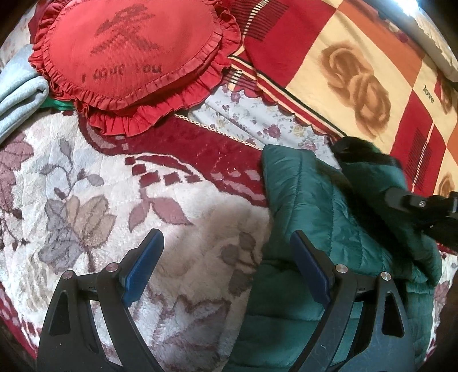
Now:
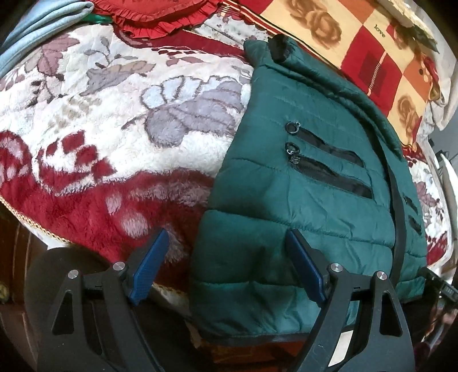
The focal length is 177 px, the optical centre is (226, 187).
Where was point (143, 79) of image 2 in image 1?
hidden
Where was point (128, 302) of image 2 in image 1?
on the gripper
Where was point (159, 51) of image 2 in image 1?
[133, 168]
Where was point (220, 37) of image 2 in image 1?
[228, 127]
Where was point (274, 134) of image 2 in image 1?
out of view
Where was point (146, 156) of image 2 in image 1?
out of view
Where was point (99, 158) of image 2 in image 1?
out of view
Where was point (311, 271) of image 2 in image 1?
on the gripper
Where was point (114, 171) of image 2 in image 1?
out of view
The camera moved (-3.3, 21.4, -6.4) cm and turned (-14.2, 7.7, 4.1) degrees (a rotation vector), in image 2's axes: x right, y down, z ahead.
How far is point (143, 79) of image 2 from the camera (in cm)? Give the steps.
Match in image 1: hidden, so can't triangulate
Estimated depth ~ 18.7 cm
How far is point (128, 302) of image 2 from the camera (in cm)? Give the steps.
Match in image 1: it moves with the camera, so can't triangulate
Estimated depth ~ 5.1 cm
